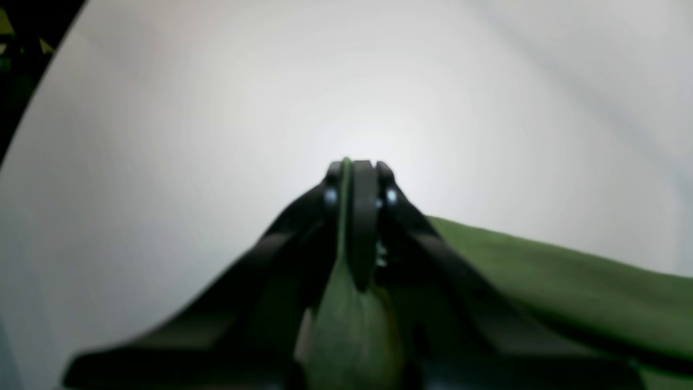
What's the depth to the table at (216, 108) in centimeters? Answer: About 23.2 centimetres.
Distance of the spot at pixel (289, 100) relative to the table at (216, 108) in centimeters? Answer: It comes to 5.8 centimetres.
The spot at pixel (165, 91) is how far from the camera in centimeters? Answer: Maybe 23.7 centimetres.
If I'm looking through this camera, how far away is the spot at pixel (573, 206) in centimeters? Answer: The camera is 20.1 centimetres from the spot at pixel (573, 206).
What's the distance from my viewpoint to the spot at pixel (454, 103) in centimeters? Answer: Looks like 22.5 centimetres.
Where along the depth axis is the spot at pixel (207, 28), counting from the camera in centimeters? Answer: Somewhere near 25.3 centimetres.
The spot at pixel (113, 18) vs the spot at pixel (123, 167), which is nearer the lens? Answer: The spot at pixel (123, 167) is closer to the camera.
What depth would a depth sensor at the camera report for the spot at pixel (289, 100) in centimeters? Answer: Its depth is about 23.1 centimetres.
